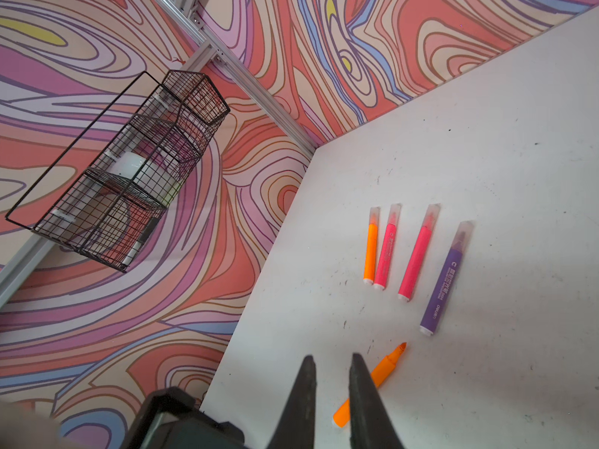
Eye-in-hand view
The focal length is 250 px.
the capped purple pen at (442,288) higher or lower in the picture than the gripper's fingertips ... Higher
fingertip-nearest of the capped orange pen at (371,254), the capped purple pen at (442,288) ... The capped purple pen
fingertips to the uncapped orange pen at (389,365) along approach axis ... 13 cm
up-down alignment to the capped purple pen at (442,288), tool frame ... 11 cm down
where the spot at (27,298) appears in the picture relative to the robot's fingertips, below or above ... Above
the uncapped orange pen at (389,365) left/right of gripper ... Right
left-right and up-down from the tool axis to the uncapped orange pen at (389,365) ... 7 cm to the right, 18 cm down
